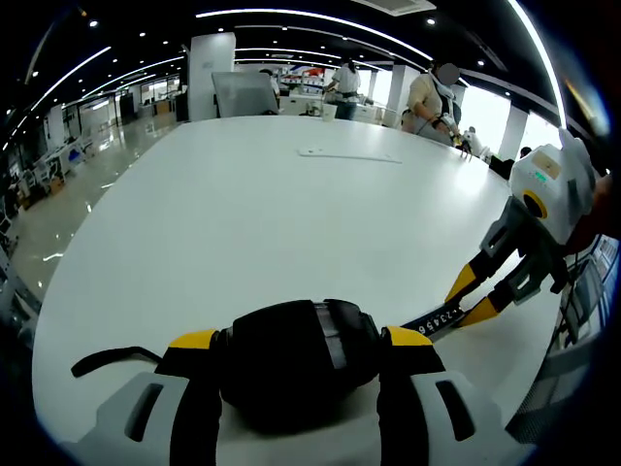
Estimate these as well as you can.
<question>What's the distance from my viewpoint to point (x=176, y=135)?
1. 23 inches
2. 14 inches</question>
<answer>1</answer>
<question>Distance from camera: which is greater, point (x=378, y=199) or point (x=352, y=290)?
1. point (x=378, y=199)
2. point (x=352, y=290)</question>
<answer>1</answer>
<question>Which one is less deep in the scene, point (x=168, y=149) or point (x=166, y=202)?
1. point (x=168, y=149)
2. point (x=166, y=202)</question>
<answer>2</answer>
<question>I want to know how far point (x=188, y=153) is from the camera.
1. 12 inches
2. 36 inches
3. 25 inches
4. 17 inches</question>
<answer>4</answer>
<question>How far does the camera sit from point (x=443, y=344)?
1. 9 inches
2. 6 inches
3. 12 inches</question>
<answer>2</answer>
<question>Point (x=443, y=344) is how far from point (x=352, y=290)?
1. 5 inches
2. 9 inches</question>
<answer>1</answer>
